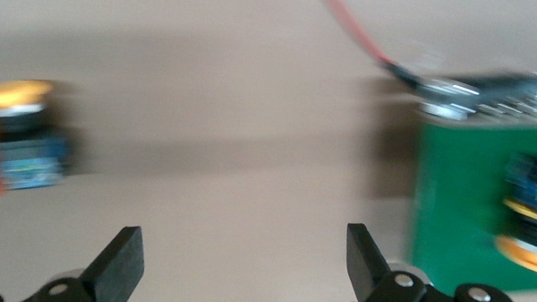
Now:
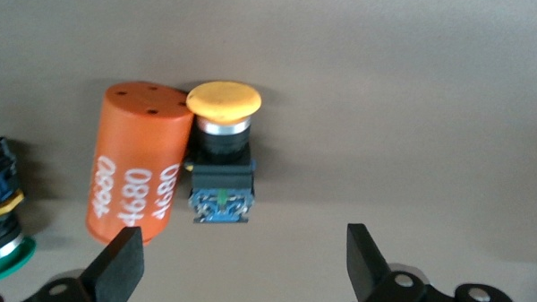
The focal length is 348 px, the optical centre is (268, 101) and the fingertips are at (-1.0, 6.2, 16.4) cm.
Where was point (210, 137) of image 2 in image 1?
[1, 119]
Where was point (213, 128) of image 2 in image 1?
[1, 112]
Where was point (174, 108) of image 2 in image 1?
out of view
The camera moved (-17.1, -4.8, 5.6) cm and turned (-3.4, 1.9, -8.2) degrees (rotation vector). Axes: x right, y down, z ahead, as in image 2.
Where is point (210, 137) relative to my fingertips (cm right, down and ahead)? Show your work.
Same point in image 1: (1, 119)
Lens distortion: small
Without the rotation = (1, 119) rotated by (3.4, -1.9, 8.2) degrees = (-17, 58)
Parallax in x = -17 - 210 = -227 px
Pixels from centre = -17 - 268 = -285 px
Depth = (focal length * move right - pixels from centre * move ahead) / parallax = (348 * (-17.1) - (-285) * 5.6) / (-227) = (-5950.8 - (-1596)) / (-227) = -4354.8 / (-227) = 19.2 cm
Right of the camera = (x - centre x) * depth / focal length = (210 - 268) * 19.2 / 348 = -3.2 cm
Down from the camera = (y - centre y) * depth / focal length = (137 - 101) * 19.2 / 348 = 2.0 cm
Offset = (right, down, depth) - fingertips = (-3.2, 2.0, 19.2) - (-1.0, 6.2, 16.4) = (-2.2, -4.2, 2.8) cm
Is that point where the fingertips would close? no
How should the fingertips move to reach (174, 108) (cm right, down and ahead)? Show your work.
Same point in image 1: out of view, so can't triangulate
Estimated depth ≈ 17.7 cm
Right of the camera = (x - centre x) * depth / focal length = (174 - 268) * 17.7 / 348 = -4.8 cm
Down from the camera = (y - centre y) * depth / focal length = (108 - 101) * 17.7 / 348 = 0.4 cm
Offset = (right, down, depth) - fingertips = (-4.8, 0.4, 17.7) - (-1.0, 6.2, 16.4) = (-3.8, -5.8, 1.3) cm
Is that point where the fingertips would close? no
